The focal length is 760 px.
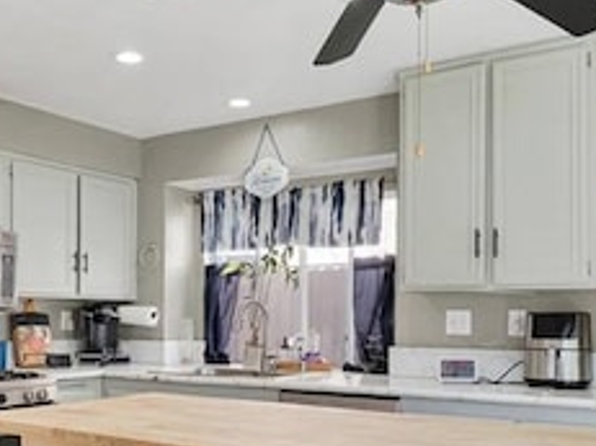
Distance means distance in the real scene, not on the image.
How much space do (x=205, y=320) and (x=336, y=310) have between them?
3.43 feet

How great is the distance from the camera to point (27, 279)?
4.42 m

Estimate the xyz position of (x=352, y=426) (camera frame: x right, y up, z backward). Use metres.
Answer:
(0.14, -0.54, -1.95)

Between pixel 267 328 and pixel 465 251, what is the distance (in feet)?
5.96

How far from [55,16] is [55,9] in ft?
0.27

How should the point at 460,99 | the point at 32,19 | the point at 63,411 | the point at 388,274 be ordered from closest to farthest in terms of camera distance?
the point at 63,411, the point at 32,19, the point at 460,99, the point at 388,274

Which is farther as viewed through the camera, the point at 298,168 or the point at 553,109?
the point at 298,168

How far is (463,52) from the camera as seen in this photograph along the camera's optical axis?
3.83 metres

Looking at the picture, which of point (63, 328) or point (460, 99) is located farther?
point (63, 328)

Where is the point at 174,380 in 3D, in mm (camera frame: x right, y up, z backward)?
(-716, -908, -4209)

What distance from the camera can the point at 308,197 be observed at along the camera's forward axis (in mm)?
5042

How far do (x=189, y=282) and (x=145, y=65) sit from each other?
1.98 metres

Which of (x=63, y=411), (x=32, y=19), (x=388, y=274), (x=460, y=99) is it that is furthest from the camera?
(x=388, y=274)

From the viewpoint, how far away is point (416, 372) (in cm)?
414

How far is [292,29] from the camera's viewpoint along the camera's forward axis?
3.45 m

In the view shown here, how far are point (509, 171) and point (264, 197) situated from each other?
158cm

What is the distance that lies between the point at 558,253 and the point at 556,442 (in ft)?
6.37

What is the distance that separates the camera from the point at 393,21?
11.3 feet

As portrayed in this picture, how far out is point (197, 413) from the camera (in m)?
2.14

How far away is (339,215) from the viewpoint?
4922 millimetres

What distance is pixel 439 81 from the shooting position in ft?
12.8

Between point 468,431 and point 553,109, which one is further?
point 553,109

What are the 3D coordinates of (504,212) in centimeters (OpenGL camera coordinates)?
(94, 3, -369)
